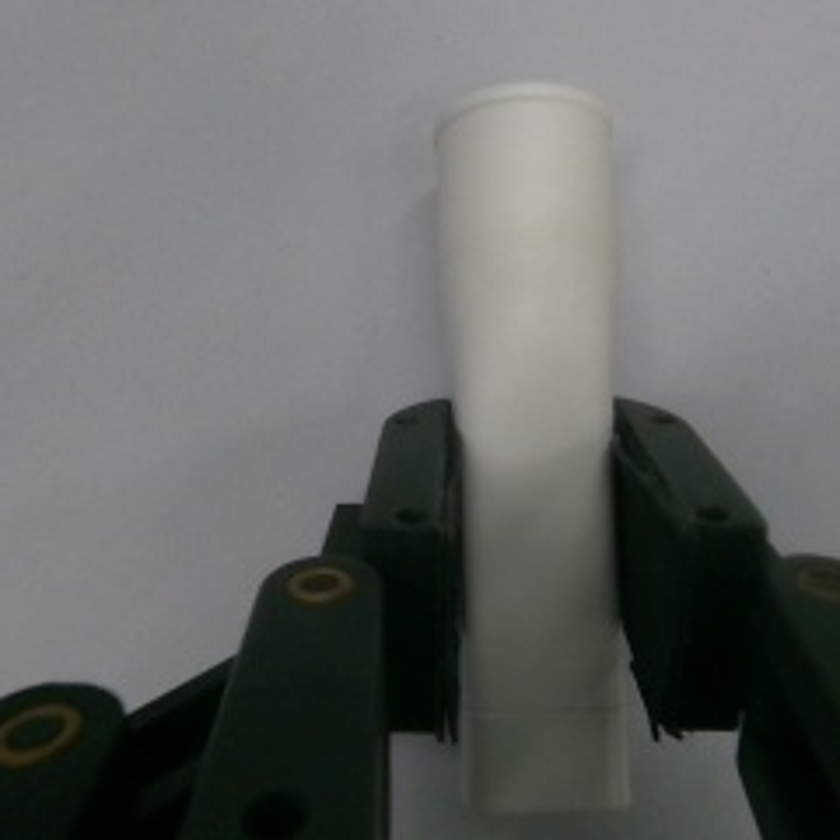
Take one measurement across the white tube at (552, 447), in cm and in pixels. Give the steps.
True size ≈ 1.5 cm
Edges: (465, 449), (608, 446)
Size in the image = sqrt((608 - 465)^2 + (449 - 446)^2) = 143 px
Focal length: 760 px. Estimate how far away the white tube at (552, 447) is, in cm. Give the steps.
Distance from the camera = focal length * true size / size in the image = 760 * 1.5 / 143 = 8.0 cm
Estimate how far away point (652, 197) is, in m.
0.118
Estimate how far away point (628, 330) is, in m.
0.115
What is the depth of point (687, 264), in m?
0.117
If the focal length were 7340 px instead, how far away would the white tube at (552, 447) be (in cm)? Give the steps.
Distance from the camera = focal length * true size / size in the image = 7340 * 1.5 / 143 = 77.0 cm
